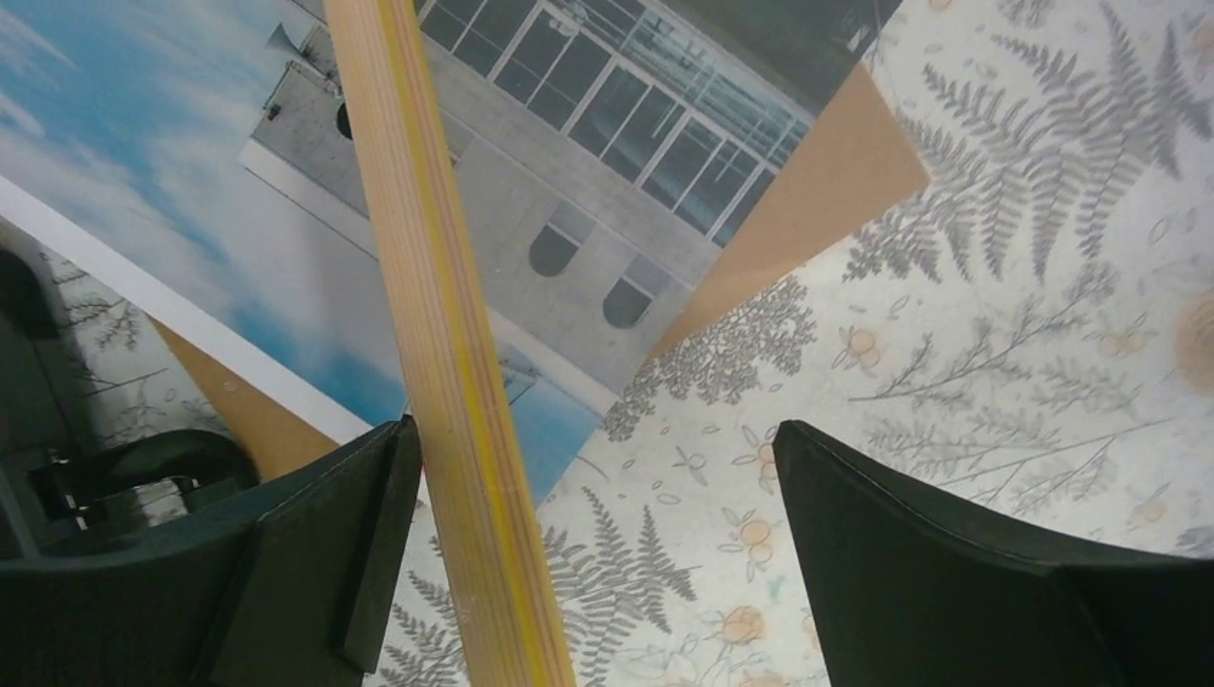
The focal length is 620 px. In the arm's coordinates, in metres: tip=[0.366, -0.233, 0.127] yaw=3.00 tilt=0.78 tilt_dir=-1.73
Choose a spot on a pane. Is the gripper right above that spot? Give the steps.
Pane: pixel (604, 115)
Where the gripper would land: (600, 370)
Gap right in the picture ~ 0.000 m
Gap up in the picture ~ 0.103 m
Picture right, in the arm's axes = (cos(yaw), sin(yaw)) = (cos(3.00), sin(3.00)) = (-0.990, 0.141)
Picture up, in the arm's axes = (-sin(yaw), cos(yaw)) = (-0.141, -0.990)
Move = gap right * picture right + gap up * picture up = 0.000 * (-0.990, 0.141) + 0.103 * (-0.141, -0.990) = (-0.015, -0.102) m
Goal = tip + move = (0.366, -0.233) + (-0.015, -0.102) = (0.351, -0.335) m
Distance to move = sqrt((-0.015)**2 + (-0.102)**2) = 0.103 m
Lined up (within 0.02 m)? 0.103 >= 0.02, so no
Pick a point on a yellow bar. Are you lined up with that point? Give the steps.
Yellow bar: pixel (435, 382)
Where the gripper would land: (600, 370)
Gap right in the picture ~ -0.039 m
Gap up in the picture ~ 0.012 m
Picture right, in the arm's axes = (cos(yaw), sin(yaw)) = (cos(3.00), sin(3.00)) = (-0.990, 0.141)
Picture up, in the arm's axes = (-sin(yaw), cos(yaw)) = (-0.141, -0.990)
Move = gap right * picture right + gap up * picture up = -0.039 * (-0.990, 0.141) + 0.012 * (-0.141, -0.990) = (0.037, -0.017) m
Goal = tip + move = (0.366, -0.233) + (0.037, -0.017) = (0.403, -0.250) m
Distance to move = sqrt(0.037**2 + (-0.017)**2) = 0.041 m
Lined up (within 0.02 m)? 0.041 >= 0.02, so no
